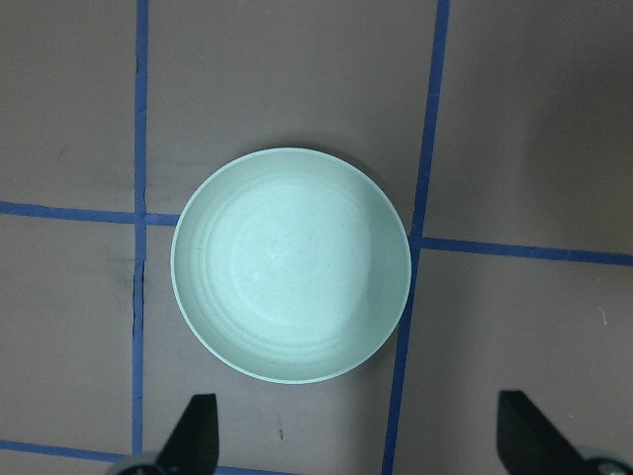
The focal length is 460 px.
**Question:** I want to know how far pixel <371, 296> is from the camera.
**Answer:** 40.3 cm

**Question:** Is pixel <309, 52> nearer than 16 cm to the camera or not? (yes/no)
**Answer:** no

**Question:** How much distance lies between pixel <337, 210> and pixel <309, 52>, point to point?
**Answer:** 13.2 cm

**Question:** Work out how far pixel <456, 342> is from the camera's viewpoint.
**Answer:** 41.3 cm

**Question:** Work out how far pixel <60, 245> is from the camera's viewpoint.
**Answer:** 41.5 cm

**Question:** How far is it from pixel <243, 94> over to pixel <45, 16>?
**Answer:** 17.9 cm

**Question:** Please tell me the depth of pixel <337, 210> as seen from the camera.
**Answer:** 39.4 cm

